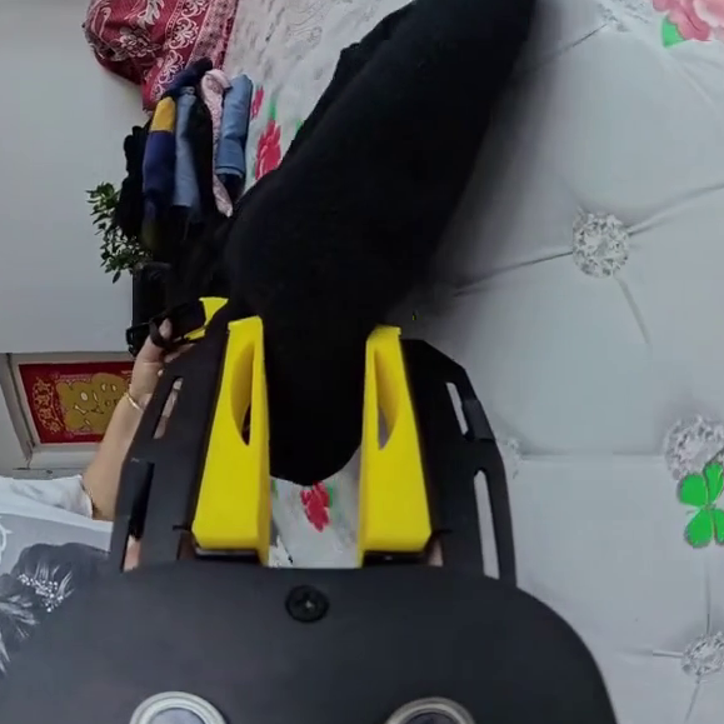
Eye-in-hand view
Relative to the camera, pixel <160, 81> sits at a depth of 789 millimeters.
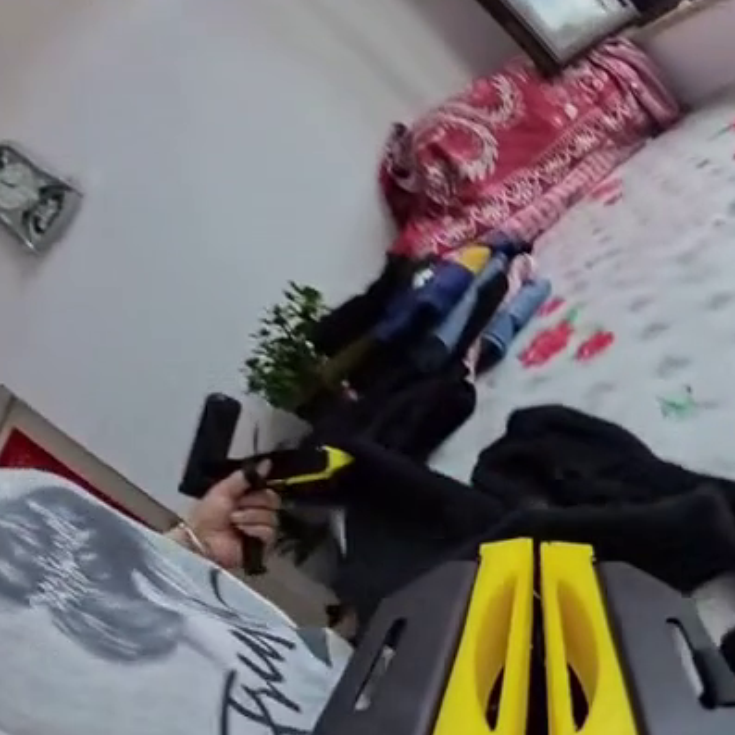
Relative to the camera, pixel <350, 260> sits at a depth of 1948 millimeters.
